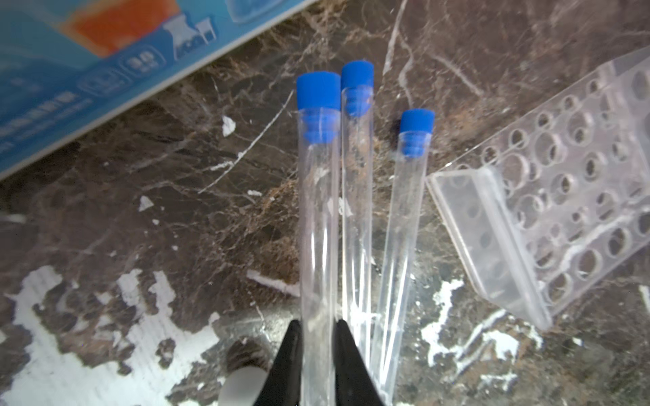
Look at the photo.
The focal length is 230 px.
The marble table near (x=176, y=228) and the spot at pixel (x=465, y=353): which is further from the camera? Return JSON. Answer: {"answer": "spot at pixel (x=465, y=353)"}
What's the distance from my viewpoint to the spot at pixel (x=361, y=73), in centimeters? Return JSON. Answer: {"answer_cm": 10}
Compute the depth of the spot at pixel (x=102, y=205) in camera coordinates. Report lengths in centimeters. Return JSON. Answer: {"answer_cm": 11}
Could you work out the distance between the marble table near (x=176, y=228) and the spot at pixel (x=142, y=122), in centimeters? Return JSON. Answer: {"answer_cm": 5}
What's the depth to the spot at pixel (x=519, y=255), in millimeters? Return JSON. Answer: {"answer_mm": 98}
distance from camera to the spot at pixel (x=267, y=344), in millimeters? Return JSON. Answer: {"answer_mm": 121}
